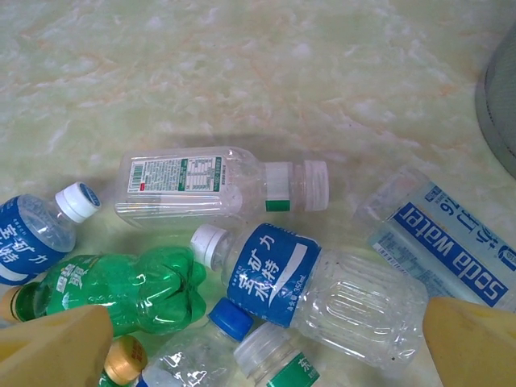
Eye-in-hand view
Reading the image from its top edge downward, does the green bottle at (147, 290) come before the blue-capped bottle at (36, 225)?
No
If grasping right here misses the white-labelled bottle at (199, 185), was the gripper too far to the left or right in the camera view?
Right
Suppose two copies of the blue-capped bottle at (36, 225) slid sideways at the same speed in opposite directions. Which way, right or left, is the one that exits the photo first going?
Left
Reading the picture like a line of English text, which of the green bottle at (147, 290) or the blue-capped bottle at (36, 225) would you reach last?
The green bottle
